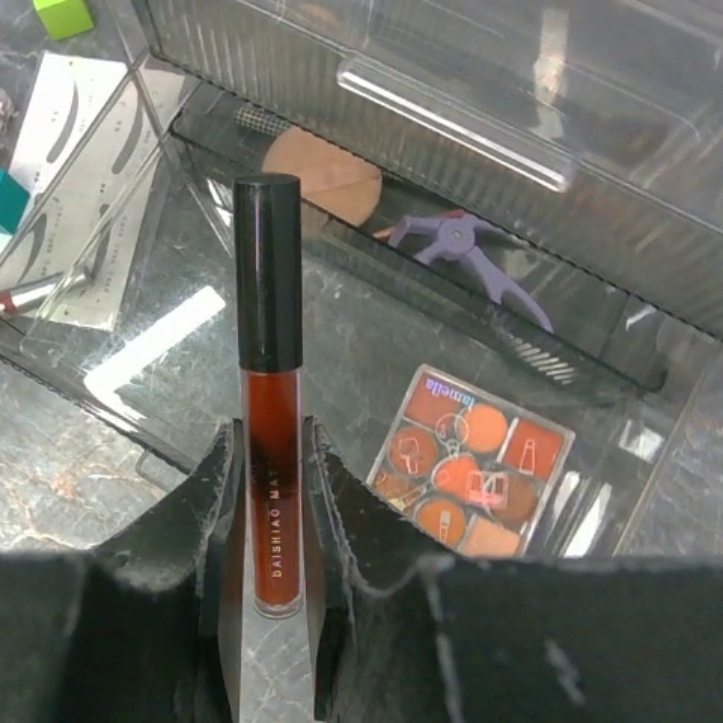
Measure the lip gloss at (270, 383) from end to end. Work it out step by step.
Actual size ~ 9.3 cm
Endpoints: (266, 173), (275, 618)
Apparent size = sqrt((275 - 266)**2 + (618 - 173)**2) = 445 px
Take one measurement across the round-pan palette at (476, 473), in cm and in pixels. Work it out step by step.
Actual size ~ 6.5 cm
Endpoints: (389, 434), (544, 504)
Apparent size = sqrt((544 - 389)**2 + (504 - 434)**2) = 170 px
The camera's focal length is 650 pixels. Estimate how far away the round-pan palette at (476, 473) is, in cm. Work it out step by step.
Depth = focal length * actual size / apparent size = 650 * 6.5 / 170 = 24.9 cm
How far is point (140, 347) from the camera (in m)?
0.330
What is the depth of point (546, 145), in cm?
17.4
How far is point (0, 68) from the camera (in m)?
0.367
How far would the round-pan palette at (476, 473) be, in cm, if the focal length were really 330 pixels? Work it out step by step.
Depth = focal length * actual size / apparent size = 330 * 6.5 / 170 = 12.6 cm
